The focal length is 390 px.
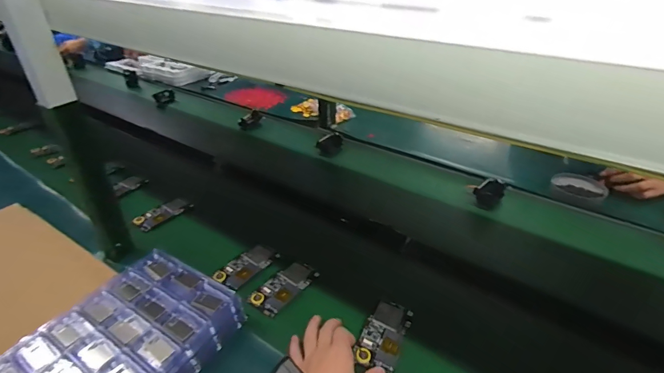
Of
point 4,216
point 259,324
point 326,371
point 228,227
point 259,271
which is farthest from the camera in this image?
point 228,227

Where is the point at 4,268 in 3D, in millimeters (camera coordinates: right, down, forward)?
(-829, 208, 980)

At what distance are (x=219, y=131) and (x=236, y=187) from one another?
0.190 meters

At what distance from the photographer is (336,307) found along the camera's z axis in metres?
0.636

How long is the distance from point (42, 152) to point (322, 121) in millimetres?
847

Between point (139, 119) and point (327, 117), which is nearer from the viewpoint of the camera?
point (327, 117)

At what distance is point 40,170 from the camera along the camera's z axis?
1.122m

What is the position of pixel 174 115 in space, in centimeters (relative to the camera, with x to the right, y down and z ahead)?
(-56.6, -25.6, 138.6)

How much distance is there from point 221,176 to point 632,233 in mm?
1061

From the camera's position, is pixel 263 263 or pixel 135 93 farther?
pixel 135 93

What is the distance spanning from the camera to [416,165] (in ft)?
3.257

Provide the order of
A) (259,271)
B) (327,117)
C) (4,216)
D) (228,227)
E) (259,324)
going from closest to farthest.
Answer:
(259,324) → (259,271) → (4,216) → (327,117) → (228,227)

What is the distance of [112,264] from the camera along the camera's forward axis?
0.726 m

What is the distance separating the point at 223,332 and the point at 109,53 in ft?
5.917

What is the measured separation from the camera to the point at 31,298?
1.065 metres

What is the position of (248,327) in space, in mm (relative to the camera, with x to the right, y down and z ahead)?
(-132, 222, 613)

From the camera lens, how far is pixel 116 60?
181.5 cm

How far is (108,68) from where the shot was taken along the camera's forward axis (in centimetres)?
166.4

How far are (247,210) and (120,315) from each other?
747 millimetres

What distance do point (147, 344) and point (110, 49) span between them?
1.808m

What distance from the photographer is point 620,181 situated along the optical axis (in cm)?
88.2

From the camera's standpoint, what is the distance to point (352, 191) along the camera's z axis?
54.76 inches

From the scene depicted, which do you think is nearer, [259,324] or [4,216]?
[259,324]
